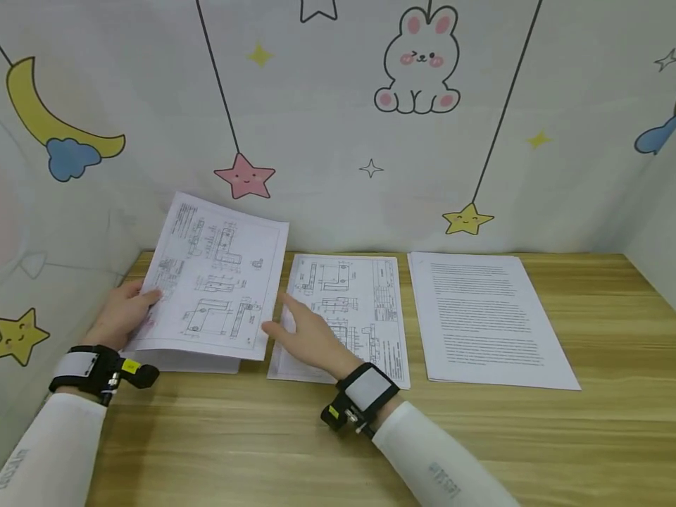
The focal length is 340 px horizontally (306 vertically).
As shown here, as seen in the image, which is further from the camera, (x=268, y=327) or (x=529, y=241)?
(x=529, y=241)

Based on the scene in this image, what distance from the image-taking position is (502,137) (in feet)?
1.74

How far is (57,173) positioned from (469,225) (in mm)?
718

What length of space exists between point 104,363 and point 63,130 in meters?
0.43

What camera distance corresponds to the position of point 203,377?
0.51 m

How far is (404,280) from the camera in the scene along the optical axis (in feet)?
2.21

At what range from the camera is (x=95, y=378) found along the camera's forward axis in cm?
38.8

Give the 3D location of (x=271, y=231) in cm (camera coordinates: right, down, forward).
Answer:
(-12.5, -4.7, 64.1)

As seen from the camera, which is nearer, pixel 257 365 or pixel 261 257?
pixel 257 365

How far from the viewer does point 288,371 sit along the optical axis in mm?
519

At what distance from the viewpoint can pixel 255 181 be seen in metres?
0.60

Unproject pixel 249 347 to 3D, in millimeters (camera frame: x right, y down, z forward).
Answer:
(-128, 150, 489)

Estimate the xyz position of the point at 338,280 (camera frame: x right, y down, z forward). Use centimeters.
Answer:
(-0.1, 5.9, 67.4)

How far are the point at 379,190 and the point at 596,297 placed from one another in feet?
1.44

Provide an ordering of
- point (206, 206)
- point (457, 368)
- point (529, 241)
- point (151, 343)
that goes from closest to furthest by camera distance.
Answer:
point (151, 343), point (457, 368), point (206, 206), point (529, 241)

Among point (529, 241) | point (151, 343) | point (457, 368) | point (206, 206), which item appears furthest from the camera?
point (529, 241)

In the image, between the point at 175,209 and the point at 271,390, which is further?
the point at 175,209

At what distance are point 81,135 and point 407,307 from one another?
0.65 metres

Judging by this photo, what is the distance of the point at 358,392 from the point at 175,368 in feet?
0.99

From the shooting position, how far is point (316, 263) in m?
0.71

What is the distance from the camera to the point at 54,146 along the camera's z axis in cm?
52.3

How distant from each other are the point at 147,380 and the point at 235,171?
14.90 inches

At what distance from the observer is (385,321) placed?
1.965ft
